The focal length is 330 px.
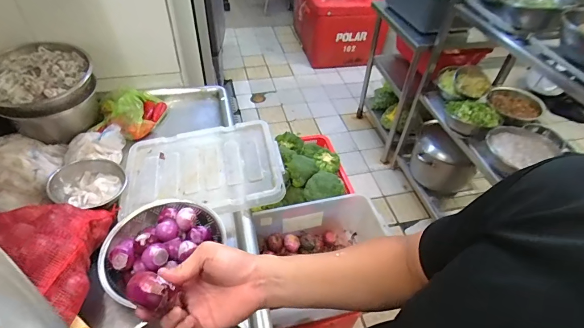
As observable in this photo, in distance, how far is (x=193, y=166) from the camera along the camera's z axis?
0.916 metres

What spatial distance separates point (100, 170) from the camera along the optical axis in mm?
883

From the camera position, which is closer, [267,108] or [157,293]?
[157,293]

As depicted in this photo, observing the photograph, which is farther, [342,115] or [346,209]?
[342,115]

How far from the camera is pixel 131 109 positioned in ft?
3.275

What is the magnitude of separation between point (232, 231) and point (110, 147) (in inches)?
17.15

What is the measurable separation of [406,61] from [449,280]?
1.979 metres

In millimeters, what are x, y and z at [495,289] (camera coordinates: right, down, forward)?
(149, 91, 242)

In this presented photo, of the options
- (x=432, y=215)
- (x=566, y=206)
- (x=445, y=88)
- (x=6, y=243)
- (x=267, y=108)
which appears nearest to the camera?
(x=566, y=206)

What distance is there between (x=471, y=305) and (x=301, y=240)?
31.62 inches

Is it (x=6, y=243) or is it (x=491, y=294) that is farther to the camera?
(x=6, y=243)

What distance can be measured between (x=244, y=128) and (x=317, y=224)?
0.380m

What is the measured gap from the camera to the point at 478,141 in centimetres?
138.3

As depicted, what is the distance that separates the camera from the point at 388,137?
2.101 meters

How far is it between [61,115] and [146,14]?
0.387 meters

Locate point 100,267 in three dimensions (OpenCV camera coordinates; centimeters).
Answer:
(-38.3, 20.8, 66.6)

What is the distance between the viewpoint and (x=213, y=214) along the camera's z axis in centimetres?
76.2

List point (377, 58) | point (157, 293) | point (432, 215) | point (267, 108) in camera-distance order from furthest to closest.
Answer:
point (267, 108)
point (377, 58)
point (432, 215)
point (157, 293)

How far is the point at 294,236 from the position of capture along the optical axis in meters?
1.016

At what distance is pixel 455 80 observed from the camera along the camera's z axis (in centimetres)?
151.7

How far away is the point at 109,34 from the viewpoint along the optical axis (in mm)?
1041

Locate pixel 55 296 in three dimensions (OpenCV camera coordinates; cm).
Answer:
(-41.2, 23.0, 57.9)

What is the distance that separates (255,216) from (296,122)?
4.977 ft
